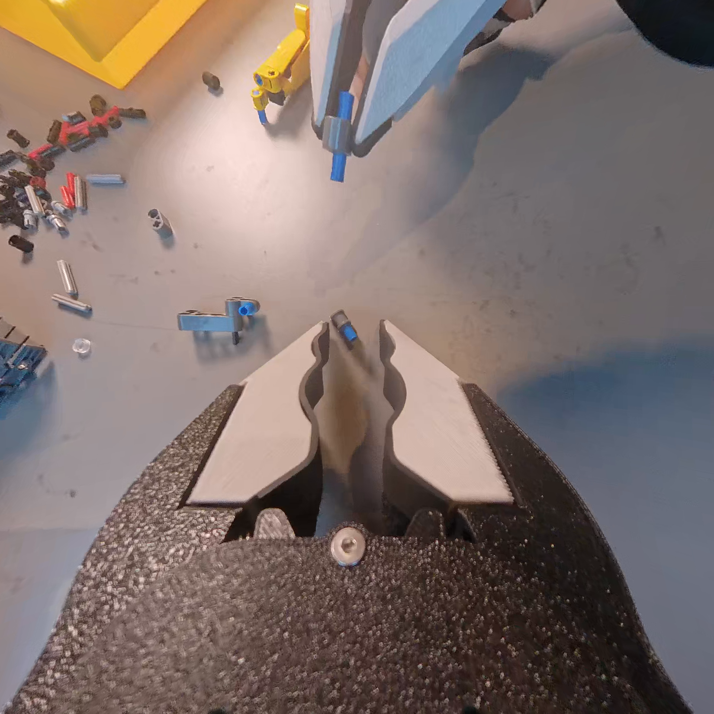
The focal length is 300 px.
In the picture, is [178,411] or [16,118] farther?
[16,118]

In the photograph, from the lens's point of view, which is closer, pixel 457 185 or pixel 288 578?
pixel 288 578

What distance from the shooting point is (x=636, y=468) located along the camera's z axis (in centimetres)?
13.1

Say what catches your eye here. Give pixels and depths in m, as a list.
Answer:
- blue pin (245, 309): 0.149 m
- grey table (541, 251): 0.157 m
- small dark-grey-and-blue pin (344, 326): 0.149 m
- small yellow assembly (280, 73): 0.173 m

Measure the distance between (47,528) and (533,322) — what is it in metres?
0.262

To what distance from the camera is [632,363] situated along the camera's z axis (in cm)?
14.1

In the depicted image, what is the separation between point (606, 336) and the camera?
14.4cm

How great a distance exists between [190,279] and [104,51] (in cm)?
14.7

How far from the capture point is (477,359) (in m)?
0.148

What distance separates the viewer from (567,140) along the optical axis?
17.0 centimetres

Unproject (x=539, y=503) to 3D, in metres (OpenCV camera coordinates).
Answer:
(0.039, 0.031, 0.063)

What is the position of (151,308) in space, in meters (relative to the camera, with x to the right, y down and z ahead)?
(-0.117, -0.028, 0.171)

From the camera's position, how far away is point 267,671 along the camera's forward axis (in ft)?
0.129

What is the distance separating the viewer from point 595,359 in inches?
5.61

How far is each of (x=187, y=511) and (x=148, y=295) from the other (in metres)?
0.156

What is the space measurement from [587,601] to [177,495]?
78mm

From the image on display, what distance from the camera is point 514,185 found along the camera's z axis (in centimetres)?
16.7
